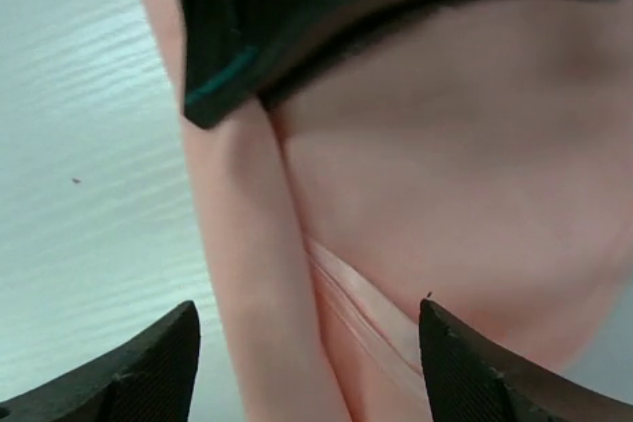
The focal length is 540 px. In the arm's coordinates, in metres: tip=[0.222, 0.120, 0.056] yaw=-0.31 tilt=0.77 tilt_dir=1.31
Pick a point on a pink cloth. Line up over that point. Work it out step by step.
Pink cloth: pixel (493, 160)
Going straight down, the gripper lands at: (311, 290)
Gap right in the image: about 0.064 m
Gap up in the image: about 0.046 m
Image right, in the arm's axes = (cos(yaw), sin(yaw)) = (cos(-0.31), sin(-0.31)) = (0.952, -0.305)
Image up, in the arm's axes = (-sin(yaw), cos(yaw)) = (0.305, 0.952)
Move = gap right * image right + gap up * image up = 0.064 * (0.952, -0.305) + 0.046 * (0.305, 0.952) = (0.075, 0.024) m
Goal = tip + move = (0.222, 0.120) + (0.075, 0.024) = (0.297, 0.144) m
Length of the move = sqrt(0.075^2 + 0.024^2) = 0.079 m
Lined up to begin with (within 0.02 m)? 0.079 >= 0.02, so no
